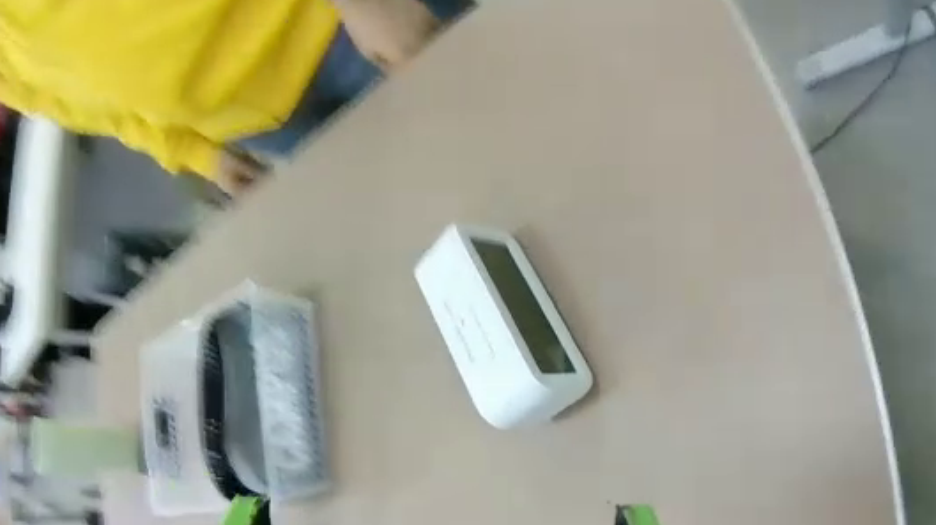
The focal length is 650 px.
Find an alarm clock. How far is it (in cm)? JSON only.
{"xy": [521, 366], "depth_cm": 39.0}
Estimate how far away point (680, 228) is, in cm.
37.0
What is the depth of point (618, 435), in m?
0.407
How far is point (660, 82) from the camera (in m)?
0.377
